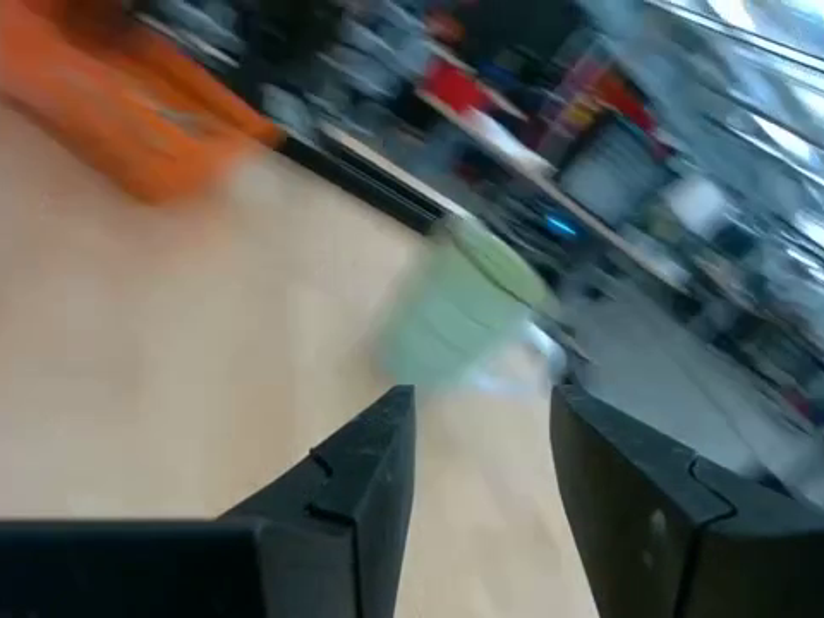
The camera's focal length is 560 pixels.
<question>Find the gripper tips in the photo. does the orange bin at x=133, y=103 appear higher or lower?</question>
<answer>higher</answer>
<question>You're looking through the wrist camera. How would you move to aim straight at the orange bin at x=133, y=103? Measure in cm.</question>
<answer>left 17.5; up 5.6</answer>
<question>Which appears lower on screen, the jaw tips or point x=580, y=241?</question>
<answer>the jaw tips</answer>
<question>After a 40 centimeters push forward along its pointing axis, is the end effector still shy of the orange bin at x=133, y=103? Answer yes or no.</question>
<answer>no</answer>
